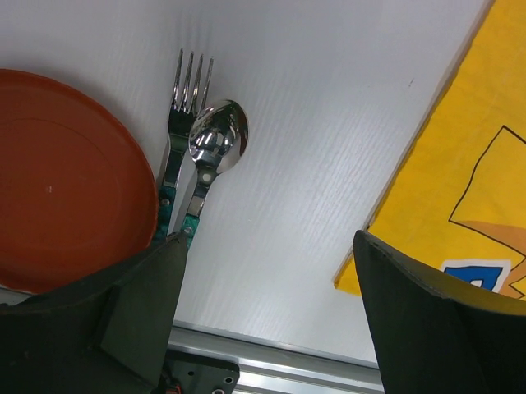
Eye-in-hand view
Would tapping the red plate at [79, 194] from the right move it closer to the middle of the image?
1: yes
2: no

2

Suppose the planner mirrors the frame horizontally. Which side, right or left, holds the red plate at [79, 194]?
1: right
2: left

1

